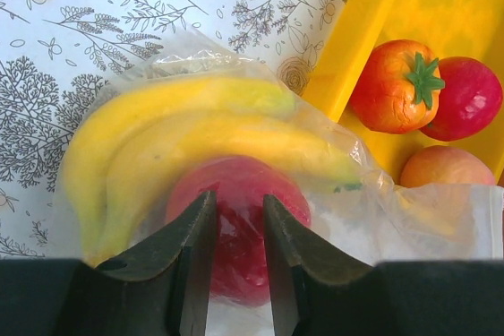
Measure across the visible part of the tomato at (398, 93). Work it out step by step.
True size ~ 7.5 cm
Endpoints: (381, 131), (421, 44)
Size in pixels = sqrt((421 - 381)**2 + (131 - 44)**2) = 96 px
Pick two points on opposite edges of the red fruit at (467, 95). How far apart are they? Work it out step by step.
True size ~ 7.3 cm
Endpoints: (455, 139), (477, 60)
Size in pixels = sqrt((477 - 455)**2 + (139 - 60)**2) = 82 px
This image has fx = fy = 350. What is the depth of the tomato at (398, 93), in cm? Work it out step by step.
Distance = focal length * true size / size in pixels = 350 * 7.5 / 96 = 27.3 cm
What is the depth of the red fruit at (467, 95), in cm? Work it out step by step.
Distance = focal length * true size / size in pixels = 350 * 7.3 / 82 = 31.2 cm
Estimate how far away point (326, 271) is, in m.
0.070
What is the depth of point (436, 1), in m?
0.366
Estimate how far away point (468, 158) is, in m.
0.329
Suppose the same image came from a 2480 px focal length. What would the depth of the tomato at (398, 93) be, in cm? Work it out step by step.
Distance = focal length * true size / size in pixels = 2480 * 7.5 / 96 = 193.8 cm
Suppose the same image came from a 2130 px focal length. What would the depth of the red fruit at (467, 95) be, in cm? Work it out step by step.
Distance = focal length * true size / size in pixels = 2130 * 7.3 / 82 = 189.6 cm
